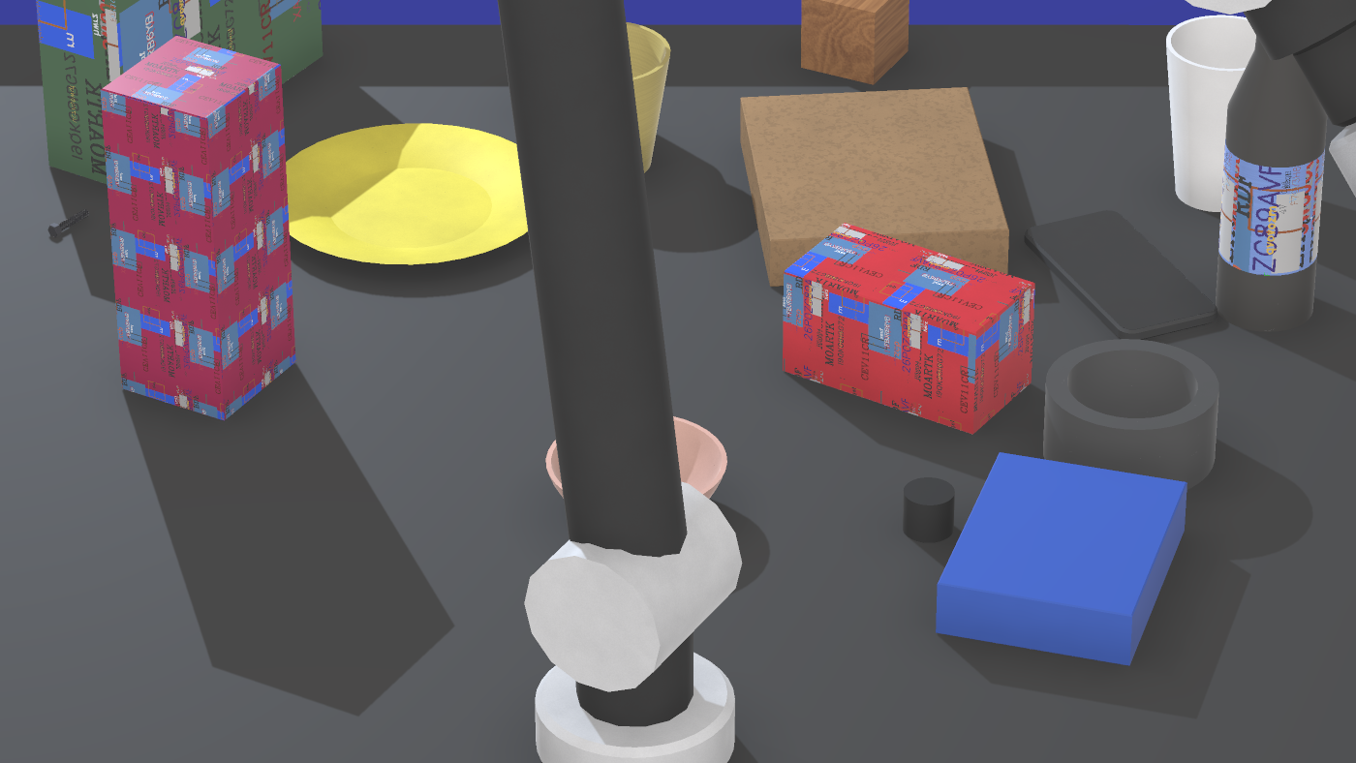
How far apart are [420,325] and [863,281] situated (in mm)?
285

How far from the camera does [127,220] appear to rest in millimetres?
2942

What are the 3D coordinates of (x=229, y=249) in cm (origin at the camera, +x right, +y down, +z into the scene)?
(-26.2, -7.7, 293.2)

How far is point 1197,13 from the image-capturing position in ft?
11.724

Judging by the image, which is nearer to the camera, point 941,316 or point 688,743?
point 688,743

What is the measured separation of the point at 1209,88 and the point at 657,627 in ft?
2.341

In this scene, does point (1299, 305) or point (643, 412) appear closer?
point (643, 412)

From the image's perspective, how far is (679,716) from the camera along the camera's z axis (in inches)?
104.84

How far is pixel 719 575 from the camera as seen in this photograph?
2640 millimetres

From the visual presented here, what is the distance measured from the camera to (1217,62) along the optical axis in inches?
125.90

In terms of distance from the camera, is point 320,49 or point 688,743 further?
point 320,49

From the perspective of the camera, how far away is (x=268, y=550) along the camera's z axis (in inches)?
112.69

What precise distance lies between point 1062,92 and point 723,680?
0.762 meters

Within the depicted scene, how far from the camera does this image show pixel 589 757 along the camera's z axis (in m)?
2.645

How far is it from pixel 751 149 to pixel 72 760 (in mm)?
718

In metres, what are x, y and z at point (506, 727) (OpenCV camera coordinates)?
(-0.093, 0.187, 2.714)

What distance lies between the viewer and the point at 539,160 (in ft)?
8.198

